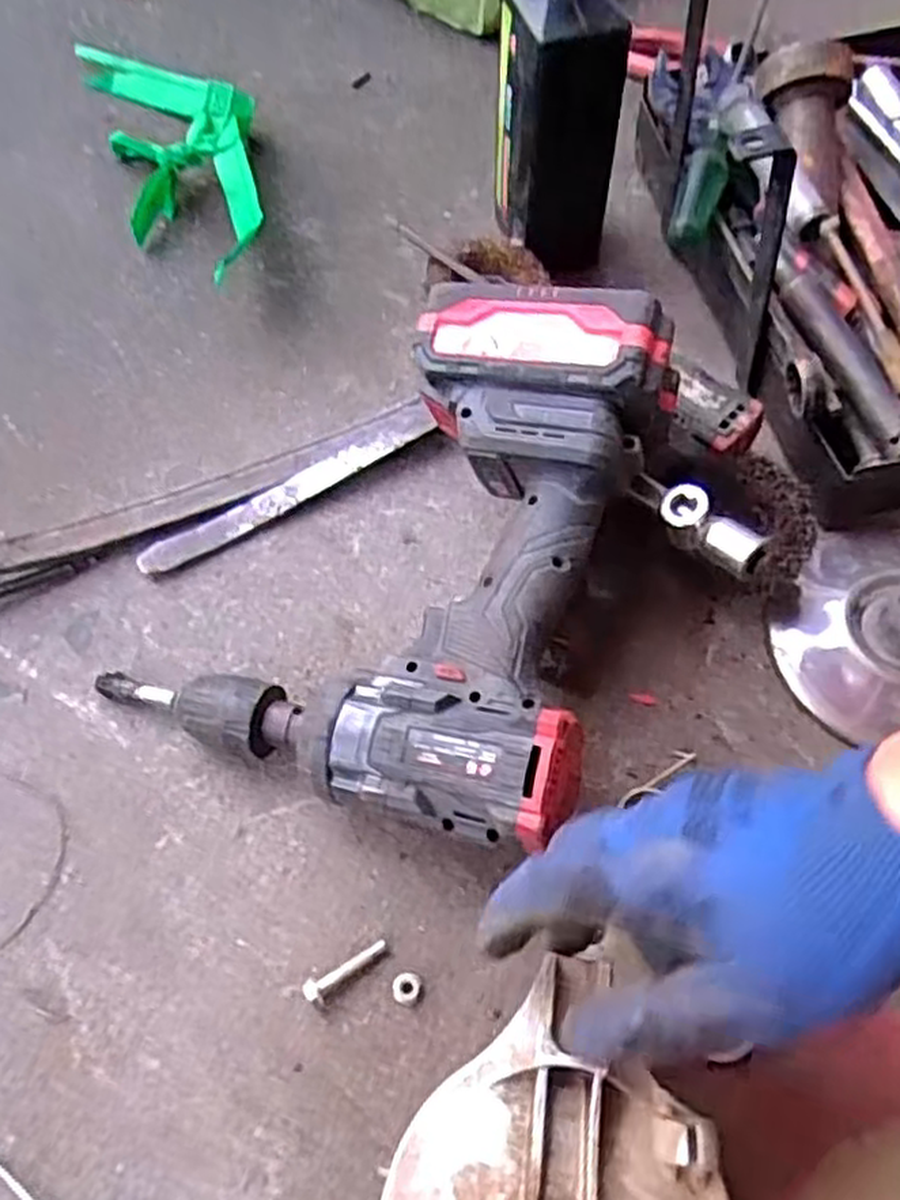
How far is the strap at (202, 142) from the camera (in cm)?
62.7
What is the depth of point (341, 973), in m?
0.379
